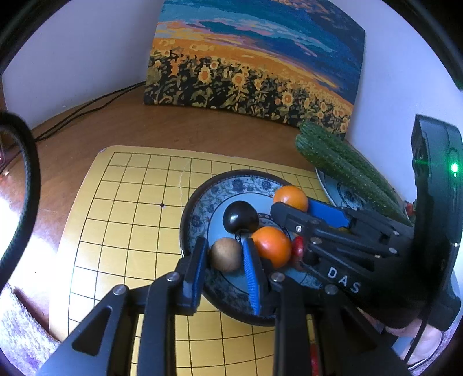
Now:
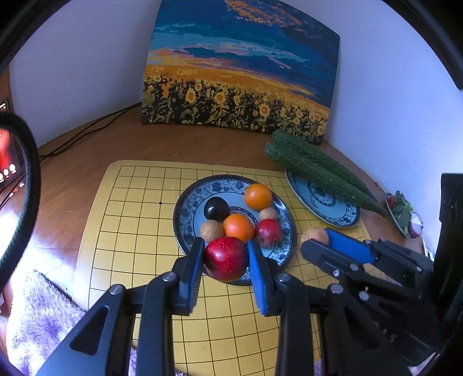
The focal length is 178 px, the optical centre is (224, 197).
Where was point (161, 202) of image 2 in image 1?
[162, 204]
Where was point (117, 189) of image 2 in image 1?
[106, 182]
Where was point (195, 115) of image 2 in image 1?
[208, 97]
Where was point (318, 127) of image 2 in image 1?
[341, 124]
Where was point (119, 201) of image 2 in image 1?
[108, 200]
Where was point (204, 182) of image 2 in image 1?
[223, 179]
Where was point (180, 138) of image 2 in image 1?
[189, 122]
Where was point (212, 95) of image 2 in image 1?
[229, 75]
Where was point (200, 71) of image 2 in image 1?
[217, 48]
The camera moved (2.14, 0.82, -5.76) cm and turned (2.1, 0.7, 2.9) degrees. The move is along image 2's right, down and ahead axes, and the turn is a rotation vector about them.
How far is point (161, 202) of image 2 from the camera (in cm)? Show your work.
Same point in image 1: (162, 204)
Lens distortion: small
Corrected for the turn = (162, 204) rotated by (-2.1, -0.7, -2.9) degrees = (160, 214)
Shift in y = 214 - 202 = 12 px
Pixels from centre = 214 - 197 = 17 px
Depth = (focal length · move down - pixels from centre · move ahead) / shift = (178 · 0.82 - 17 · (-5.76)) / 12 = (145.96 - (-97.92)) / 12 = 243.88 / 12 = 20.3 cm
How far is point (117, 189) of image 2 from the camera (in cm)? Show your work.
Same point in image 1: (106, 182)
Lens distortion: too large to triangulate
Depth by eye ≈ 20.4 cm
